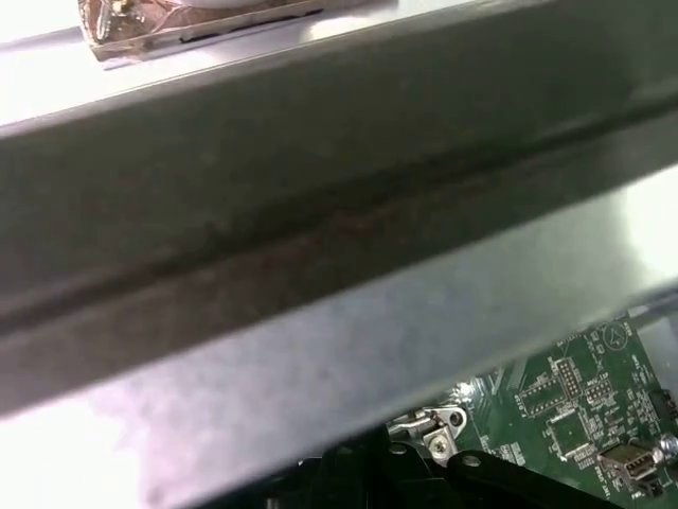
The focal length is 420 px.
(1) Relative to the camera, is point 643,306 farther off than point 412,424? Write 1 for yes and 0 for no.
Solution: 1
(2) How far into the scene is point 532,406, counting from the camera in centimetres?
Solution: 17.8
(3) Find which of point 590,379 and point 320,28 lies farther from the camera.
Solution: point 320,28
